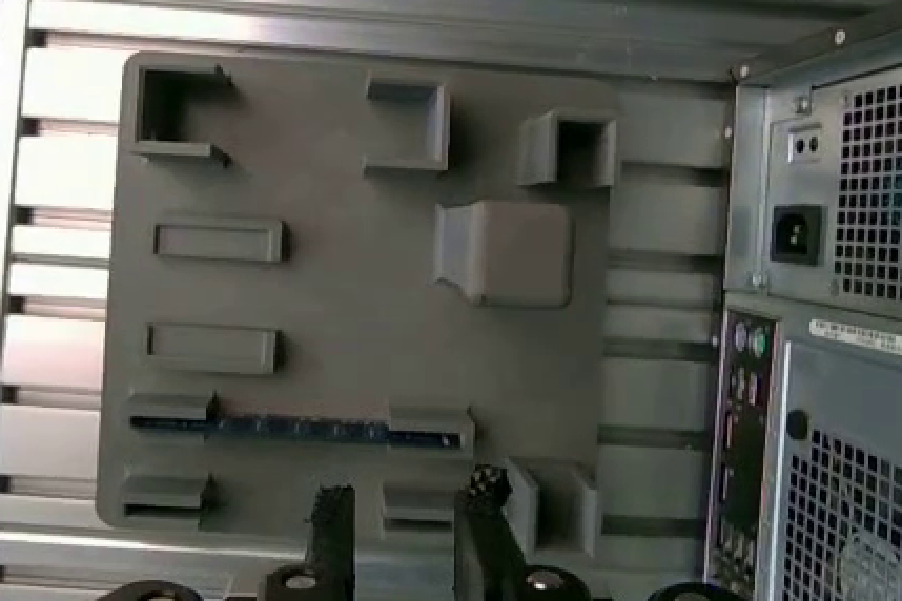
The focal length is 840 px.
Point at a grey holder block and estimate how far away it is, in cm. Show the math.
Location: (505, 251)
Endpoints: (503, 202), (503, 305)
Span in pixels = 305 - 202 = 103 px
Real span ≈ 2.8 cm
Depth = focal length × real span / span in pixels = 840 × 2.8 / 103 = 22.8 cm
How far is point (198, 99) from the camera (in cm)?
36.6
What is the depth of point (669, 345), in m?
0.376
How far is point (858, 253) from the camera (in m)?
0.297
